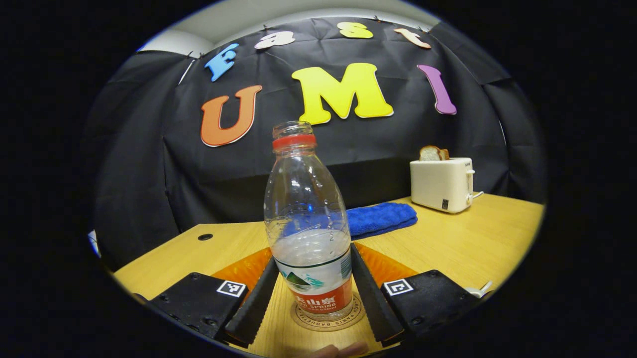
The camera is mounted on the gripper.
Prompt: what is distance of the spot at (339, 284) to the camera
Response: From the viewpoint of this photo, the spot at (339, 284) is 9.9 cm away.

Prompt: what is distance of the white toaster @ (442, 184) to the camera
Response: From the viewpoint of this photo, the white toaster @ (442, 184) is 31.1 cm away.

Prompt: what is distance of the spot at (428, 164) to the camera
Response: From the viewpoint of this photo, the spot at (428, 164) is 35.5 cm away.

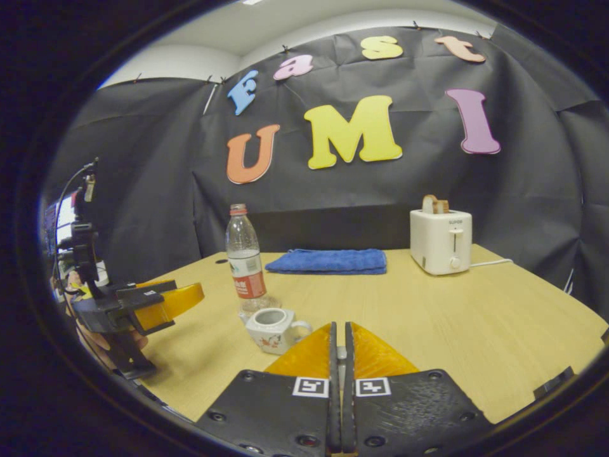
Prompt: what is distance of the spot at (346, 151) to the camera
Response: From the viewpoint of this photo, the spot at (346, 151) is 70.5 cm away.

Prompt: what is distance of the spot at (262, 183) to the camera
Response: From the viewpoint of this photo, the spot at (262, 183) is 88.8 cm away.

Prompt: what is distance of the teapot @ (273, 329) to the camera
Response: From the viewpoint of this photo, the teapot @ (273, 329) is 20.9 cm away.

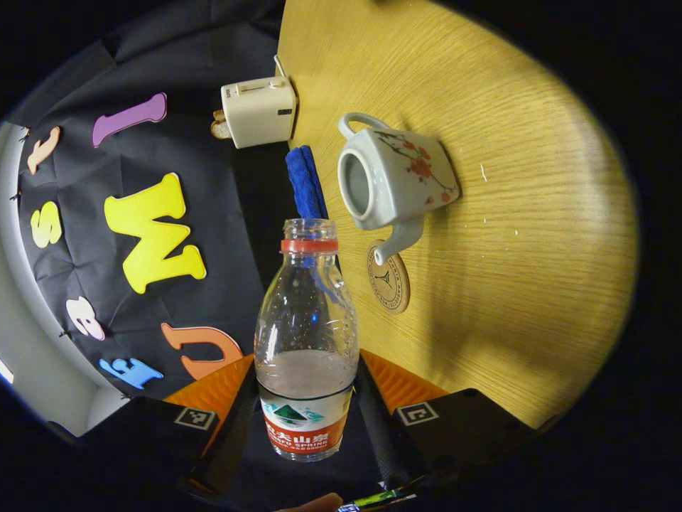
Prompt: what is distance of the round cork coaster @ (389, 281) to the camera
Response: From the viewpoint of this photo, the round cork coaster @ (389, 281) is 25.6 cm away.

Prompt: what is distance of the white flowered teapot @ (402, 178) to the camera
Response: From the viewpoint of this photo, the white flowered teapot @ (402, 178) is 10.3 cm away.

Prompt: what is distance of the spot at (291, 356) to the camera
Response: From the viewpoint of this photo, the spot at (291, 356) is 9.3 cm away.

